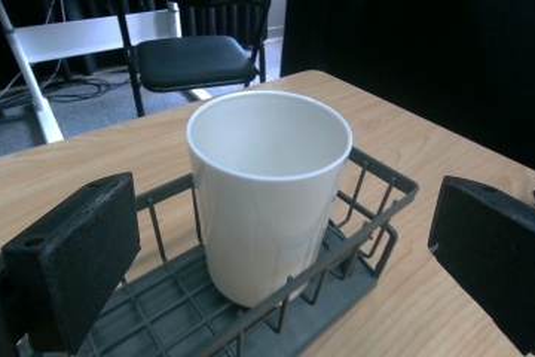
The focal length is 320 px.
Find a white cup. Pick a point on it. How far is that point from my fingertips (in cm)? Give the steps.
Where the fingertips would meet: at (283, 197), depth ≈ 11.2 cm
White cup: at (271, 139), depth ≈ 18.5 cm
Forward = object depth − fingertip depth = 18.5 − 11.2 = 7.3 cm
Right of the fingertips ≈ 0.0 cm
Down from the fingertips ≈ -2.9 cm
Distance = √(forward² + right² + down²) = √(7.3² + 0.0² + (-2.9)²) = 7.9 cm
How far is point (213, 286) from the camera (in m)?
0.200
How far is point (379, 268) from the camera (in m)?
0.233
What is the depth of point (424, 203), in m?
0.326
